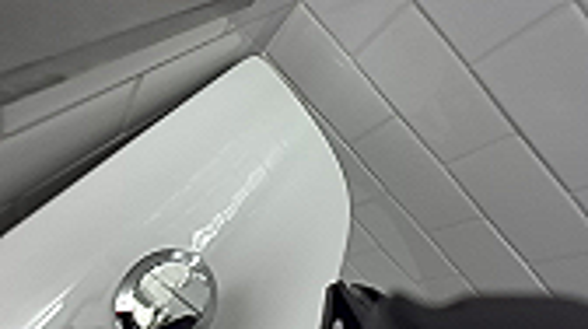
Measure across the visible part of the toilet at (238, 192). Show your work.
True span ≈ 23.2 cm
Endpoints: (68, 192), (344, 192)
Span in pixels = 344 - 68 = 276 px
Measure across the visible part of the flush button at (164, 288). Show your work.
True span ≈ 5.8 cm
Endpoints: (120, 288), (215, 288)
Span in pixels = 215 - 120 = 95 px
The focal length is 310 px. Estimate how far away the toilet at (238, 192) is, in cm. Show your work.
Depth = focal length * true span / span in pixels = 310 * 23.2 / 276 = 26.1 cm
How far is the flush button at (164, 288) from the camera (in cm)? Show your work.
Depth = focal length * true span / span in pixels = 310 * 5.8 / 95 = 18.9 cm
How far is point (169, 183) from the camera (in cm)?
23.0
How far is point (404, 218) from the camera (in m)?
0.425
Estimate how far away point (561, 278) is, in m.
0.358
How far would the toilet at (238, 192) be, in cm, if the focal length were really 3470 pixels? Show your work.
Depth = focal length * true span / span in pixels = 3470 * 23.2 / 276 = 291.7 cm
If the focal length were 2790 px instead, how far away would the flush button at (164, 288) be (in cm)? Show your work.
Depth = focal length * true span / span in pixels = 2790 * 5.8 / 95 = 170.3 cm
